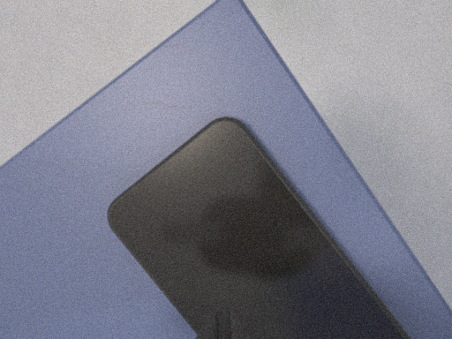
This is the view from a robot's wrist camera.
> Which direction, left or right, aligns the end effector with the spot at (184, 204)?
Left
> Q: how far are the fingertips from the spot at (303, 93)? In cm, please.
10.2cm
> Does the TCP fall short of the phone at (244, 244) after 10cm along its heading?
No
